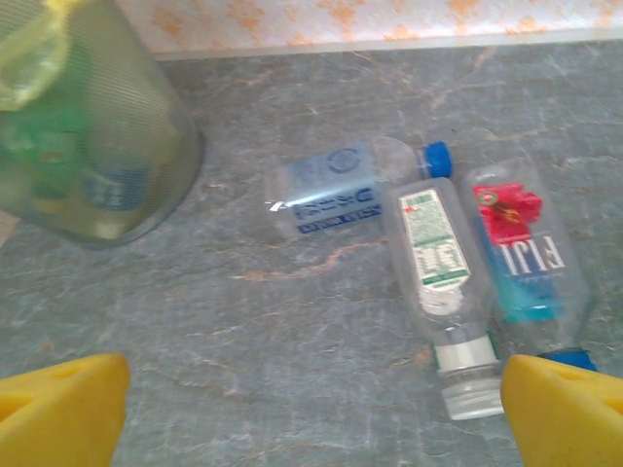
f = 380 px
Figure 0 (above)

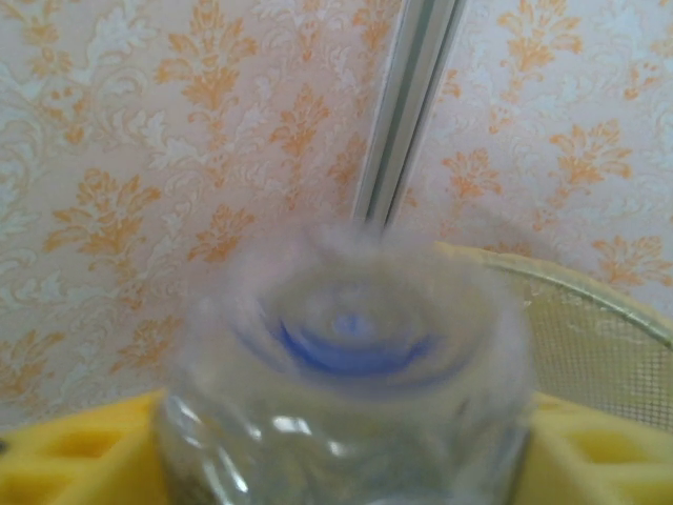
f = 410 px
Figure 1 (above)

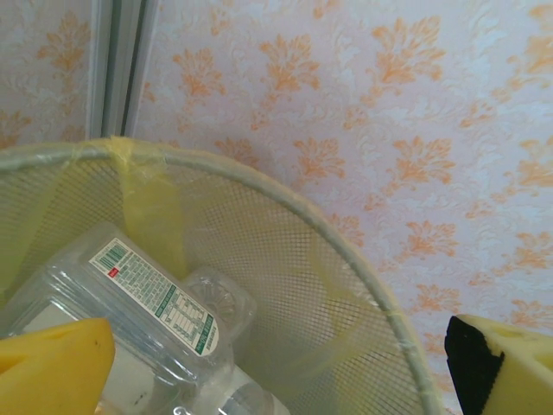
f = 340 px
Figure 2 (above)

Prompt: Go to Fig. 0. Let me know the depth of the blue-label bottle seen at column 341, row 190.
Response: roughly 12.2 in

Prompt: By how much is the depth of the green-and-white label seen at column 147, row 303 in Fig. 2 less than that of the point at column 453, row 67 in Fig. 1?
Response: 7.0 in

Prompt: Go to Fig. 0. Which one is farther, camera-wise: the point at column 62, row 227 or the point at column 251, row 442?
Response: the point at column 62, row 227

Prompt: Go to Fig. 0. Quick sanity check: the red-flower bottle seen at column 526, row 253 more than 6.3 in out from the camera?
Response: yes

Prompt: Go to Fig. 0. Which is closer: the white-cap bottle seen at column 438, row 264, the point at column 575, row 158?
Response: the white-cap bottle seen at column 438, row 264

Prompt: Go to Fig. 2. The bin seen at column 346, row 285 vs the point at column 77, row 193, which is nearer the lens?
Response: the point at column 77, row 193

